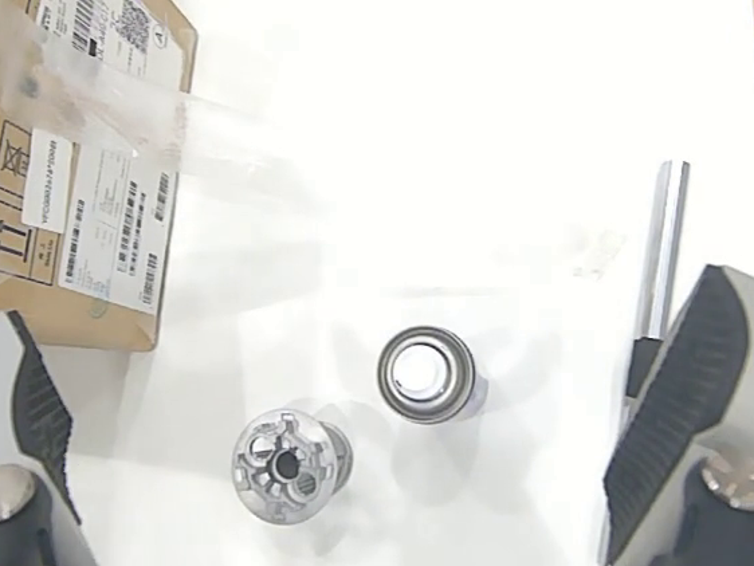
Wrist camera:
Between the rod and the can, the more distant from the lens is the rod.
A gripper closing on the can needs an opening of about 42 mm.
